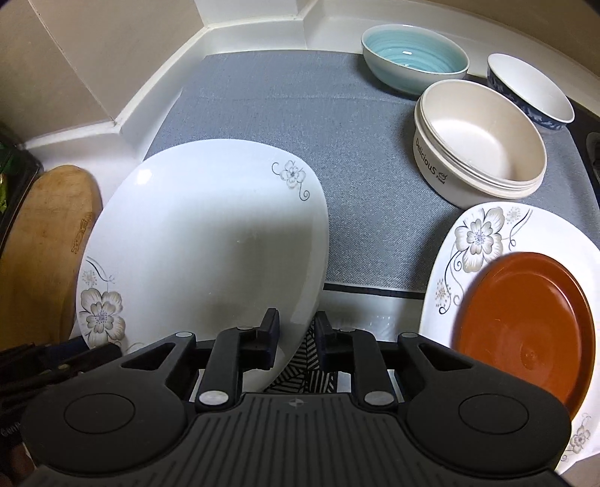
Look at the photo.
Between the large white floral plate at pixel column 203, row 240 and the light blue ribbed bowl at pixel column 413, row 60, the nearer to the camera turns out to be the large white floral plate.
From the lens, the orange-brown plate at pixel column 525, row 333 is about 149 mm away.
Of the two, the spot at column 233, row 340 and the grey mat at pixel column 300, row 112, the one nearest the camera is the spot at column 233, row 340.
